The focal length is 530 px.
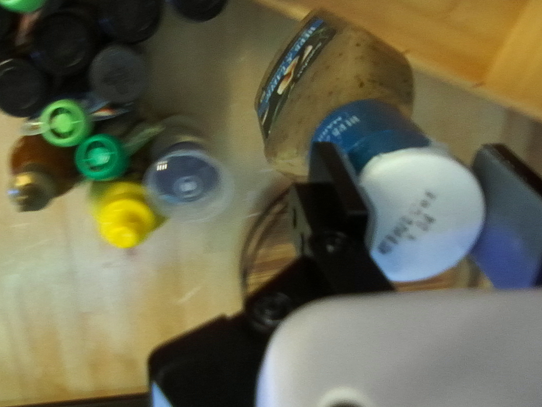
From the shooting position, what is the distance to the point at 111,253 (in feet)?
1.78

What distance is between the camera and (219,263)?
0.57m

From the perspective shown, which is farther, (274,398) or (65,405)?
(65,405)

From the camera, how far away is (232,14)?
0.47 metres

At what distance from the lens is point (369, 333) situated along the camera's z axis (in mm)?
78

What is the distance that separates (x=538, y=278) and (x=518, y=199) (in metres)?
0.02

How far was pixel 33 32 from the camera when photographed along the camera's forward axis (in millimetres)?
346

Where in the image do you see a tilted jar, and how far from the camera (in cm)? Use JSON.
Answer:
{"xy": [352, 72], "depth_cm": 22.7}

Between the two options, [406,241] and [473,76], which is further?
[473,76]

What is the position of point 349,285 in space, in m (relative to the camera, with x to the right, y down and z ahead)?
(0.015, 0.016, 0.106)

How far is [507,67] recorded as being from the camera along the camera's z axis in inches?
19.93

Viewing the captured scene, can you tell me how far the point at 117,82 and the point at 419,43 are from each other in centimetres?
28.8

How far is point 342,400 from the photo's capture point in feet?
0.23

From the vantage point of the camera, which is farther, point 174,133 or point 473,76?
point 473,76

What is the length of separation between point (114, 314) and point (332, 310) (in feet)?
1.76

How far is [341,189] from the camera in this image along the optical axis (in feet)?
0.43

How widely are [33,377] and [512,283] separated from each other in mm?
588

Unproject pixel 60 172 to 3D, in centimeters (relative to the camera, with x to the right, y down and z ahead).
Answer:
(-15.2, -2.2, 36.5)
